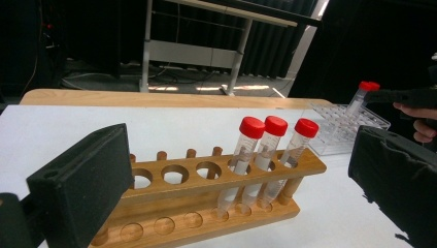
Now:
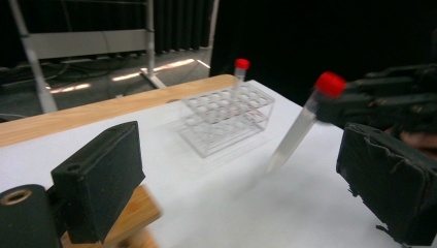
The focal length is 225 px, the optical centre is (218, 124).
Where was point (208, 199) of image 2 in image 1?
[326, 189]
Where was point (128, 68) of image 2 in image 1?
[210, 82]
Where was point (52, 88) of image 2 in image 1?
[149, 85]
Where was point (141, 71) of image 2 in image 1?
[221, 87]
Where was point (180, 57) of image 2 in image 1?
[257, 82]
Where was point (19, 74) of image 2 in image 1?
[128, 70]
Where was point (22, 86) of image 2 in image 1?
[129, 79]
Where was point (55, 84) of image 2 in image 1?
[152, 82]
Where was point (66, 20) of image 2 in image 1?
[176, 33]
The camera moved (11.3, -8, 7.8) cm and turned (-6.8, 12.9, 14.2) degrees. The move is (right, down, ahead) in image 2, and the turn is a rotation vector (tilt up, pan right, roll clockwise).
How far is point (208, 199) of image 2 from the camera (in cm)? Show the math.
Same point in image 1: (326, 189)
Lens distortion: small
Corrected for the turn = (326, 189) rotated by (6.8, -12.9, -14.2) degrees = (276, 138)
Shift in x = 276 - 208 = 68 px
Pixels from centre = 276 - 218 = 58 px
Depth = (focal length × move right - pixels from centre × move ahead) / shift = (225 × 11.3 - 58 × 7.8) / 68 = (2542.5 - 452.4) / 68 = 2090.1 / 68 = 30.7 cm
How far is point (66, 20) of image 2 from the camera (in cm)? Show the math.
Same point in image 1: (176, 33)
Lens distortion: small
Corrected for the turn = (176, 33) rotated by (6.8, -12.9, -14.2) degrees = (88, 13)
Shift in x = 88 - 66 = 22 px
Pixels from centre = 88 - 218 = -130 px
Depth = (focal length × move right - pixels from centre × move ahead) / shift = (225 × 11.3 - (-130) × 7.8) / 22 = (2542.5 - (-1014)) / 22 = 3556.5 / 22 = 161.7 cm
